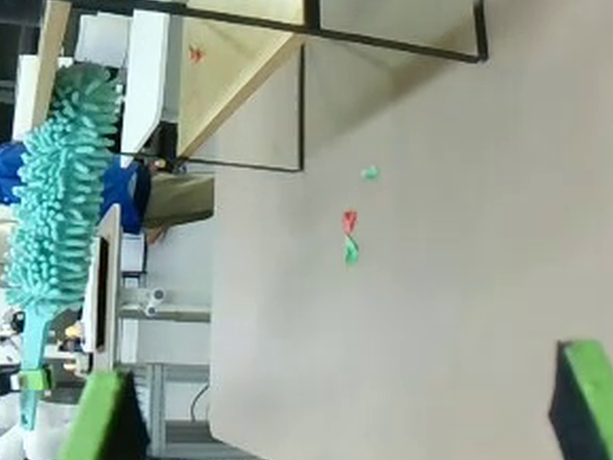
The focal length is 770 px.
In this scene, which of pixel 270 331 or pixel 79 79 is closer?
pixel 79 79

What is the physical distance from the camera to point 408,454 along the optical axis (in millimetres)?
681

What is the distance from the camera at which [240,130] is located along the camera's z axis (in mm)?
1217

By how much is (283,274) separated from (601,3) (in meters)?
0.612

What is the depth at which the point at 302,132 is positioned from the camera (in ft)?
3.261

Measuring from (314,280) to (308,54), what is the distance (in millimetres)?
298

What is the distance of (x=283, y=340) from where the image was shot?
0.996 m

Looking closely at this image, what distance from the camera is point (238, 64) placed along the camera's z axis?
2.169 feet

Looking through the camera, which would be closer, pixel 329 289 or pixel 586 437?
pixel 586 437

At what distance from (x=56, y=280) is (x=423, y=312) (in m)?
0.352

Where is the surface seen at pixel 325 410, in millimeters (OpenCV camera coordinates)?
(23, 204, 860)

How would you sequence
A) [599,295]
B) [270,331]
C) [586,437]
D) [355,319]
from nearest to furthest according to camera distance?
[586,437]
[599,295]
[355,319]
[270,331]

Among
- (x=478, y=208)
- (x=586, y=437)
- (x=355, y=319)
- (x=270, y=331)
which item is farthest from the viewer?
(x=270, y=331)

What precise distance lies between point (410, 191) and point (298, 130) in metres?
0.317

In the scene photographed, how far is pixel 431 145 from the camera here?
2.258 ft

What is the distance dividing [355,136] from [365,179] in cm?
5.6

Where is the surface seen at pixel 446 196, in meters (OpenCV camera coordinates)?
(0.121, -0.028, 0.660)

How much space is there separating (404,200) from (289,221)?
1.009 feet

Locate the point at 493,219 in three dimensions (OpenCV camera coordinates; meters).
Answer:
(0.147, -0.007, 0.597)

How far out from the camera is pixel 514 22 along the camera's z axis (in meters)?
0.581

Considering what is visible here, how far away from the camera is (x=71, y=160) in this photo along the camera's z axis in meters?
0.730

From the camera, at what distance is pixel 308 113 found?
0.976 m
